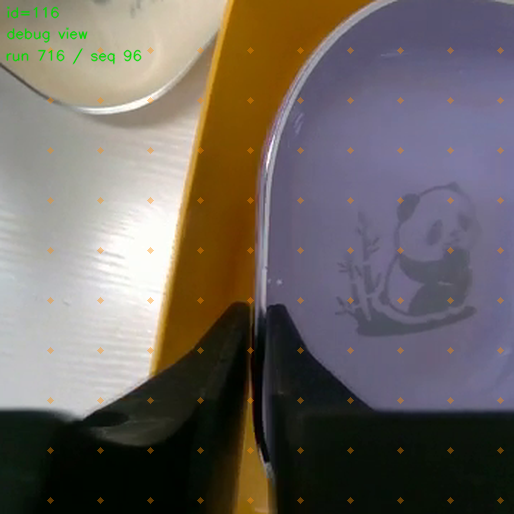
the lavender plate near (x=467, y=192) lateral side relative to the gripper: right
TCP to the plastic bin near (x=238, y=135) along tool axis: 64 millimetres
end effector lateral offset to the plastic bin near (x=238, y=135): left by 8 millimetres
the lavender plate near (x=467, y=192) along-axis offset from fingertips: 61 millimetres
